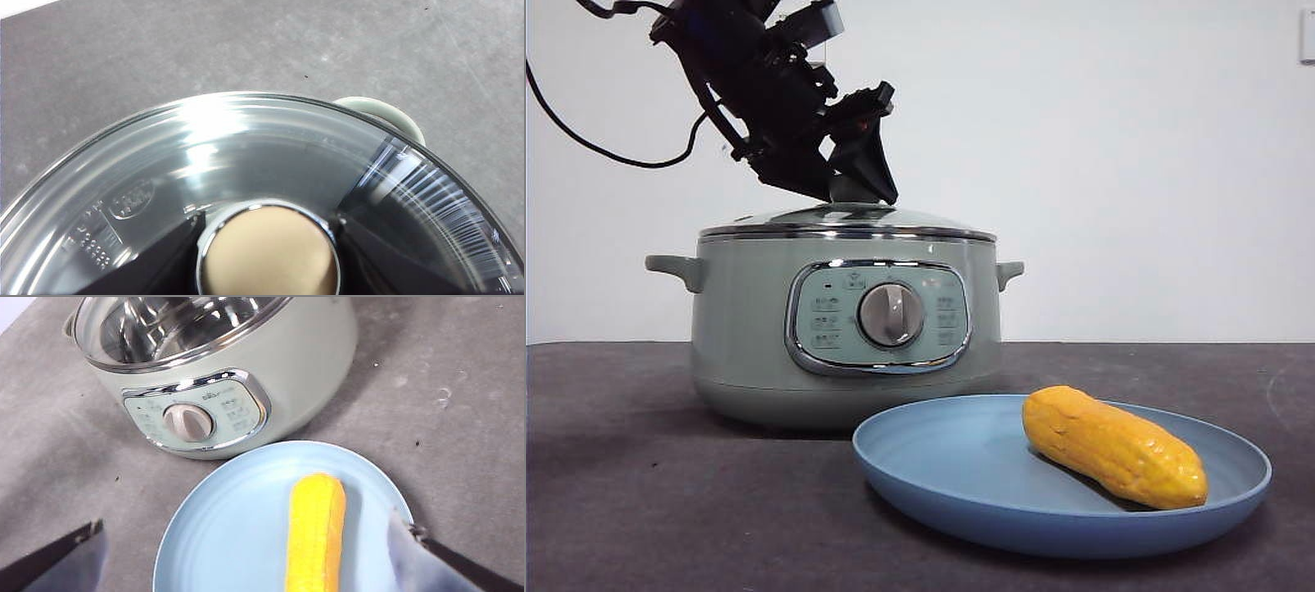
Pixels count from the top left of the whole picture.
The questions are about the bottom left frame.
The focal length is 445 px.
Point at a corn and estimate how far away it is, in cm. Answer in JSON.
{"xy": [313, 566], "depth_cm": 29.6}
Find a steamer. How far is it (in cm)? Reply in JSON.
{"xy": [311, 338], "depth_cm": 35.1}
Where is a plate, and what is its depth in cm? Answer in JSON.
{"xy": [211, 555], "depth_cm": 36.9}
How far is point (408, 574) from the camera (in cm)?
11.9
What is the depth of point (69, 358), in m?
0.674
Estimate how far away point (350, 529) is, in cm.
33.9
